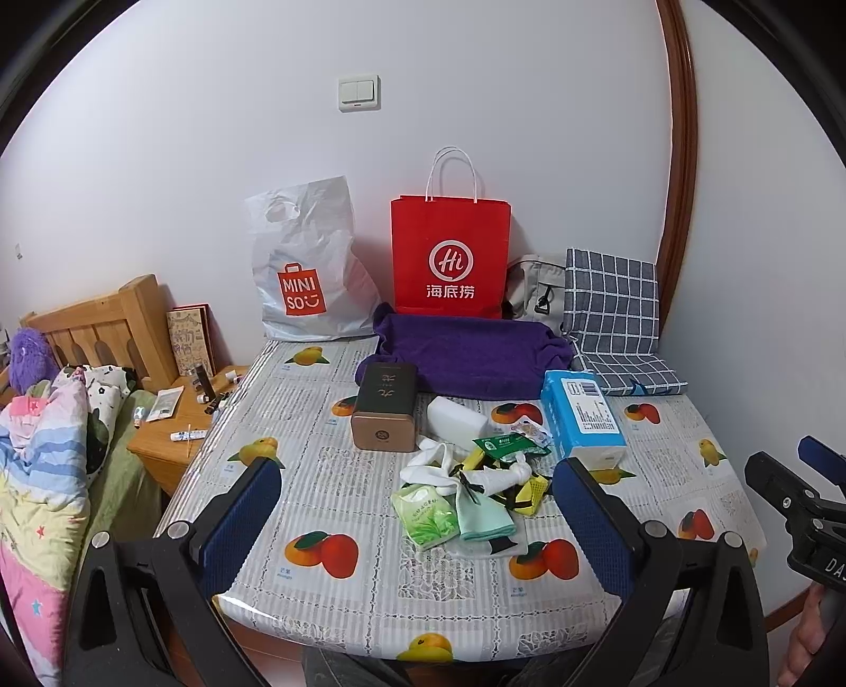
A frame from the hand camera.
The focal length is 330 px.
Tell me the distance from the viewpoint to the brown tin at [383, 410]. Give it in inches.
About 16.0in.

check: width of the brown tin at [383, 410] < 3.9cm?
No.

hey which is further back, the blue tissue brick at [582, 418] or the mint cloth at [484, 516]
The blue tissue brick.

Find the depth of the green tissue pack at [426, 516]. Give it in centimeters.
About 32.7cm.

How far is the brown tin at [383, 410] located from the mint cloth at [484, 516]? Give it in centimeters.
About 17.9cm.

